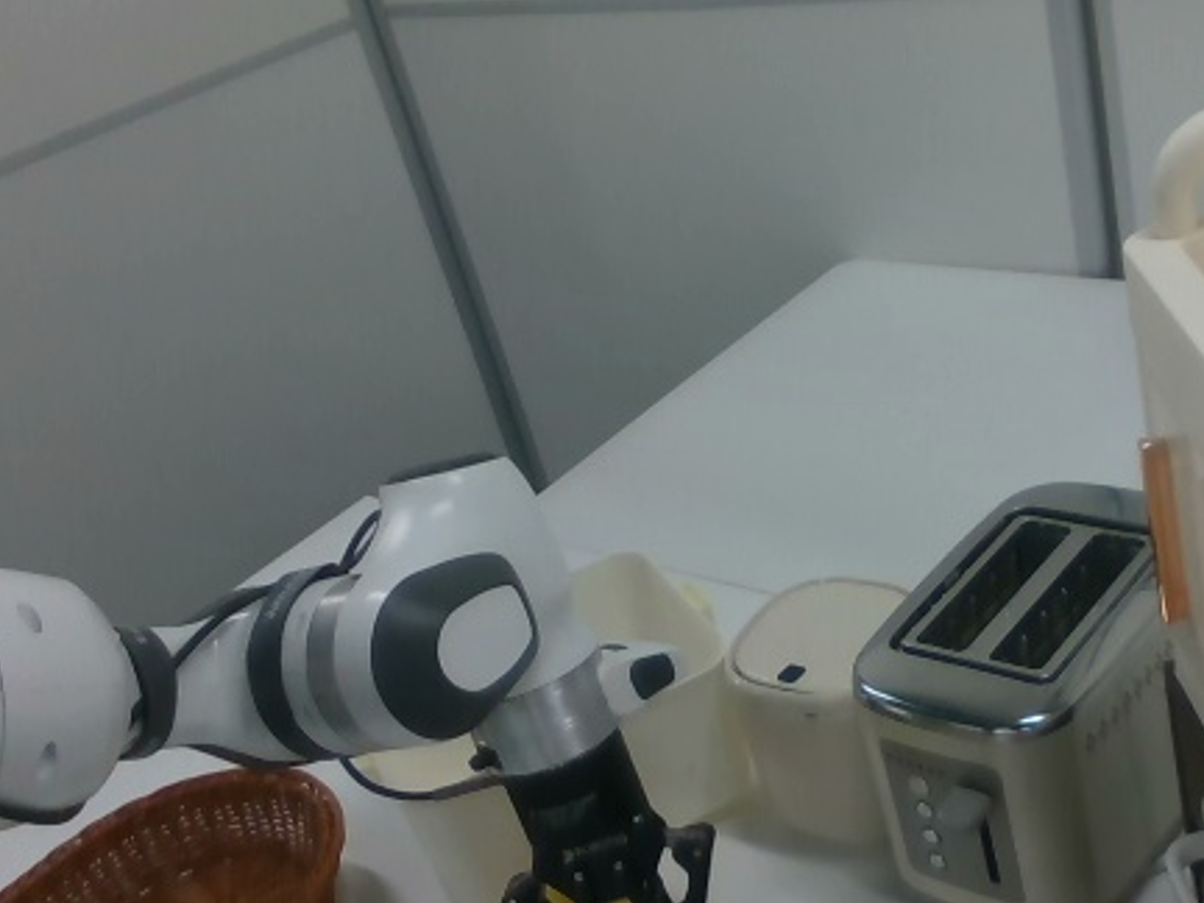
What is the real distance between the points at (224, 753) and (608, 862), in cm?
23.0
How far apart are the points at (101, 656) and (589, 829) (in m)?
0.348
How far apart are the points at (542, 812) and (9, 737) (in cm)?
36.7
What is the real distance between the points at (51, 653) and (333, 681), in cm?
19.8
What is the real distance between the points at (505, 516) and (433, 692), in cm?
11.9
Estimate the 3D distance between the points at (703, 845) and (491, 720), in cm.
14.9
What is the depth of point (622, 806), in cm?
97.9
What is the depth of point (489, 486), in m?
0.914
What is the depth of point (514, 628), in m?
0.890
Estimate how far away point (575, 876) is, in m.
0.998
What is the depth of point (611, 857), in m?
1.001
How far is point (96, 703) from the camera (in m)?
0.674
